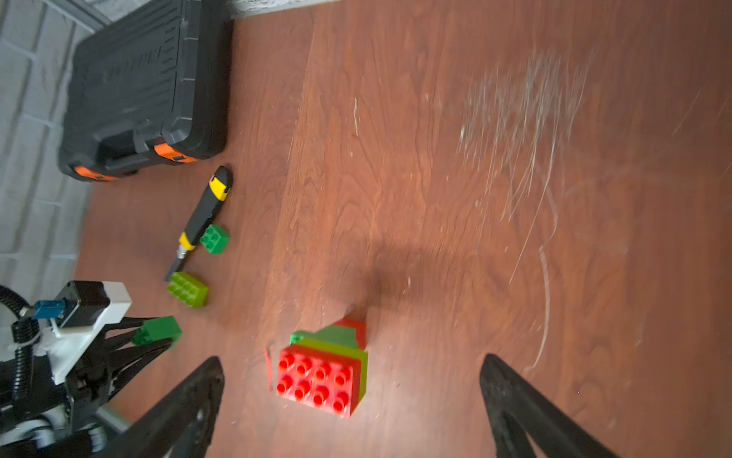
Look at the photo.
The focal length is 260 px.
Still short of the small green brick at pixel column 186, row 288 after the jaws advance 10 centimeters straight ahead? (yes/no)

yes

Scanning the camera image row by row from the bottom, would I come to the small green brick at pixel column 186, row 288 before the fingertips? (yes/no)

no

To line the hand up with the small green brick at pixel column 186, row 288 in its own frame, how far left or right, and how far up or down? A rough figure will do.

left by 10 inches and down by 7 inches

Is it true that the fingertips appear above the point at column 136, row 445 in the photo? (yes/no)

yes

